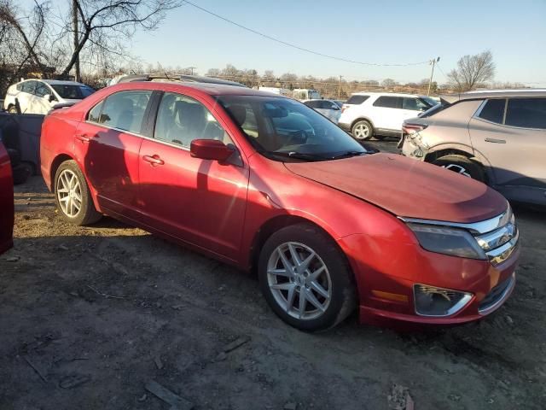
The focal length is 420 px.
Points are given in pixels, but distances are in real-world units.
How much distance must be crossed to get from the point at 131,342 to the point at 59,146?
2745 mm

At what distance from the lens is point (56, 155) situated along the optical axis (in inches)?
180

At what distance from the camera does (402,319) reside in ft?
8.31

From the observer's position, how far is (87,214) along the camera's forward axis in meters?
4.42

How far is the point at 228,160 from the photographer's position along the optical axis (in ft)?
10.4

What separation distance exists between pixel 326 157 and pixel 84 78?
2124 centimetres

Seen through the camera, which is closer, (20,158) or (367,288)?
(367,288)

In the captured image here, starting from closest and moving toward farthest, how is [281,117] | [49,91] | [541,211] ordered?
[281,117], [541,211], [49,91]

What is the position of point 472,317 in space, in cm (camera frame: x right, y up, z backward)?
(120, -68, -255)

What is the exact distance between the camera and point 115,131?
402cm

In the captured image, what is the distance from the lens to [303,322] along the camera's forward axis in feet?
9.35

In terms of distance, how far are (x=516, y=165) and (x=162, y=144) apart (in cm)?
457

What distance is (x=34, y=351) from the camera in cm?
254

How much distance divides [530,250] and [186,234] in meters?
3.67

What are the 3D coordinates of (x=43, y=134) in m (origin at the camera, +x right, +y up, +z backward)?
(-2.63, 0.80, -4.84)

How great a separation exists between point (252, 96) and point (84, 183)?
196 centimetres

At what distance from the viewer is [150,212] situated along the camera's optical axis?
3.75 m

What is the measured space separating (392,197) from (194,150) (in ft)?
4.68

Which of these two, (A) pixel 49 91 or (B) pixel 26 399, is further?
(A) pixel 49 91

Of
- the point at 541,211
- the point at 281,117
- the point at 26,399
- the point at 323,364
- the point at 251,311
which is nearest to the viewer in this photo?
the point at 26,399

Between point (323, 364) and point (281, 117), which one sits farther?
point (281, 117)

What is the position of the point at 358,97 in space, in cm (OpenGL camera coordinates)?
(300, 374, -1481)

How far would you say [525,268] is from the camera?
13.4 ft
